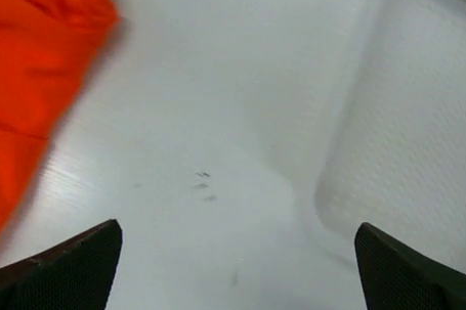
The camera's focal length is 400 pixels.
To center on the orange fabric at 12,28, the arm must translate left.
